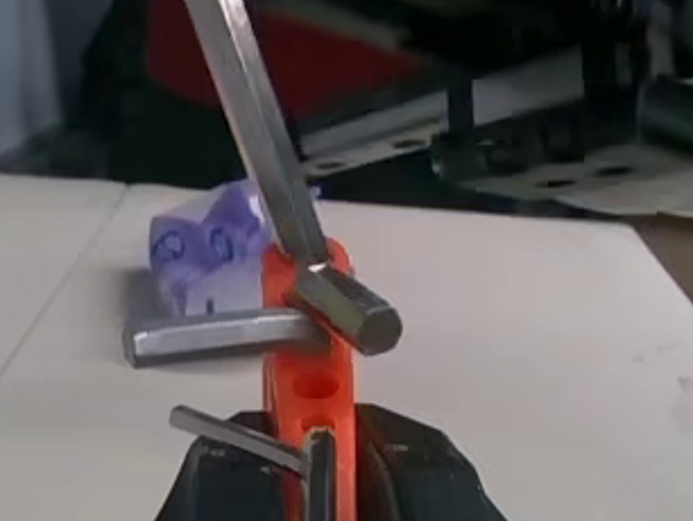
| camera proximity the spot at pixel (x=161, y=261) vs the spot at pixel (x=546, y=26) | the spot at pixel (x=546, y=26) |
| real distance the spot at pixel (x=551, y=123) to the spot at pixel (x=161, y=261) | 0.36 m |
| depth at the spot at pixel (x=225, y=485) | 0.07 m |
